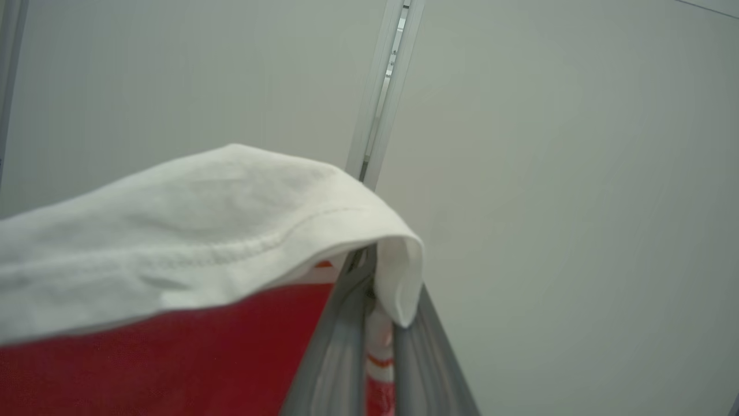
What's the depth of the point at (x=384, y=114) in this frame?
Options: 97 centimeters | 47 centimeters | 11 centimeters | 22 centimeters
47 centimeters

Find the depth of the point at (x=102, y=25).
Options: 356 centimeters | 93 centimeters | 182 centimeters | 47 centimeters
47 centimeters

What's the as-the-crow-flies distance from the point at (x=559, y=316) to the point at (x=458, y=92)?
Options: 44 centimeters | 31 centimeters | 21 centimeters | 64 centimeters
44 centimeters

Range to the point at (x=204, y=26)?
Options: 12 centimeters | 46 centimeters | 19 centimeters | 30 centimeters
46 centimeters

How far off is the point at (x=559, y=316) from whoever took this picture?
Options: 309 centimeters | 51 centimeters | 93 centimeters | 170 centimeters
51 centimeters

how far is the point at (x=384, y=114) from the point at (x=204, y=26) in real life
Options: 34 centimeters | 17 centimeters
34 centimeters

